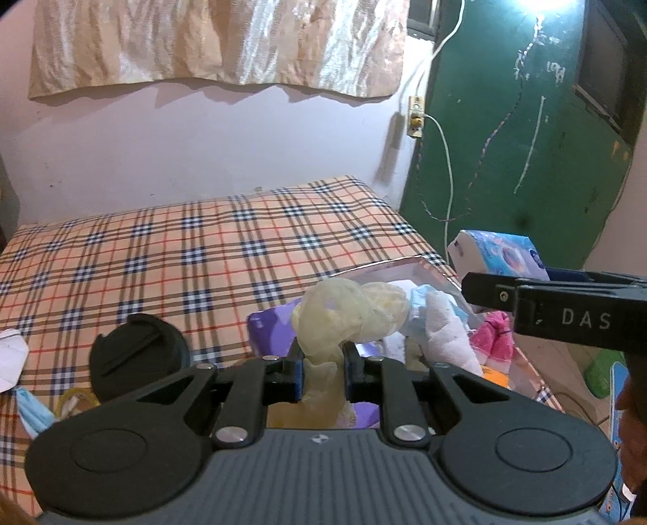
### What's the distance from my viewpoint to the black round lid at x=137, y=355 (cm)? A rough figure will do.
Somewhere near 18 centimeters.

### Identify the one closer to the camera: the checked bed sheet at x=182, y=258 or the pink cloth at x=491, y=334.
It's the pink cloth.

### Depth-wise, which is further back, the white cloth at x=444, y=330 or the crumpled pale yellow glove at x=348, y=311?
Farther: the white cloth

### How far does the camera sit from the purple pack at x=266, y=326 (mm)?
Approximately 275 millimeters.

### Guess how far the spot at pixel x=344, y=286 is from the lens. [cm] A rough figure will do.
13 centimeters, roughly.

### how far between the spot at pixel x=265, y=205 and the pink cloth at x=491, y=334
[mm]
approx 457 millimeters

